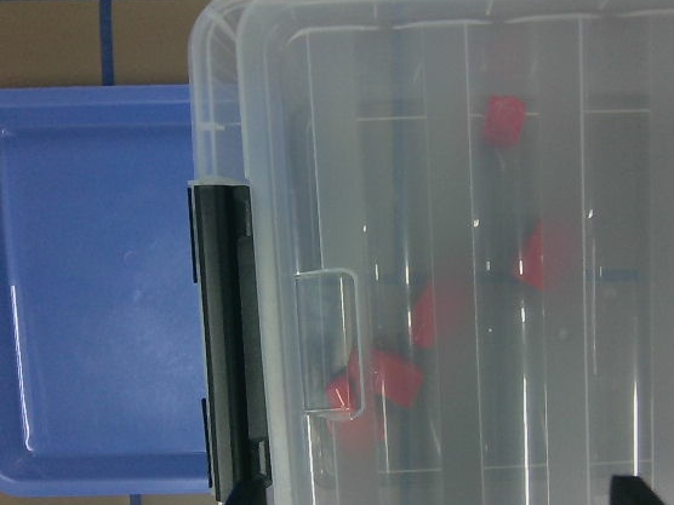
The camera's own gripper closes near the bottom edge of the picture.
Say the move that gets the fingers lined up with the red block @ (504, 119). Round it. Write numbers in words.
two inches right, five inches up
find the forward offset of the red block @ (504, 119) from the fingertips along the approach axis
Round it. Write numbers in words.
seven inches
